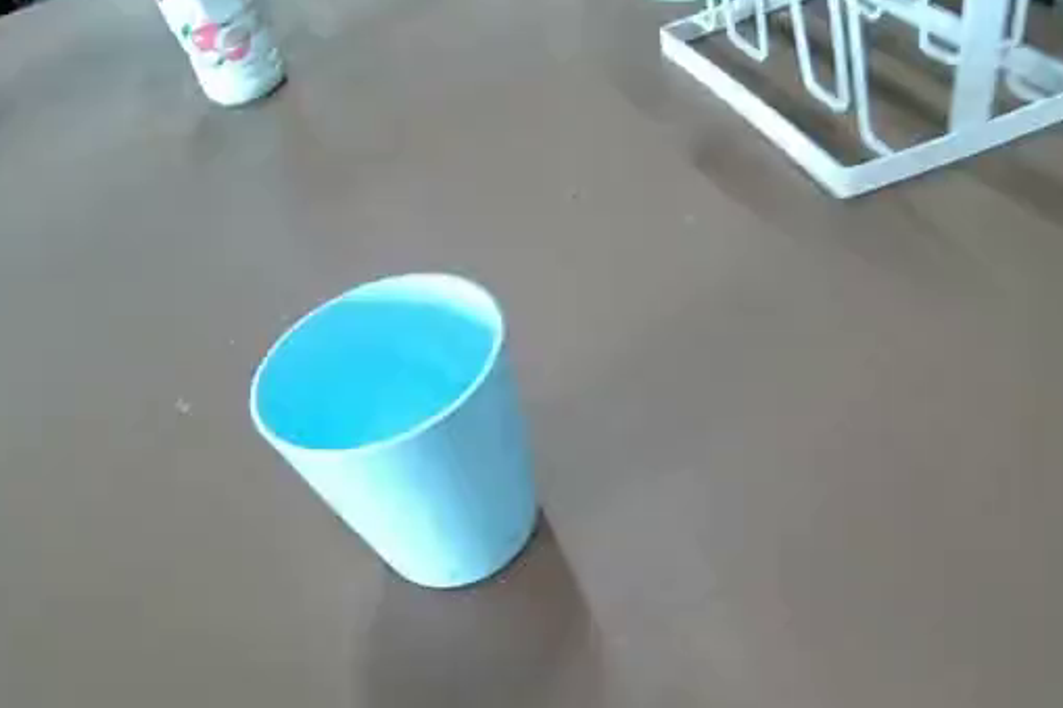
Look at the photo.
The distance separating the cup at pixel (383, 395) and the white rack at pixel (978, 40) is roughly 11.6 inches.
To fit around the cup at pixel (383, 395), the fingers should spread 3.8 inches.
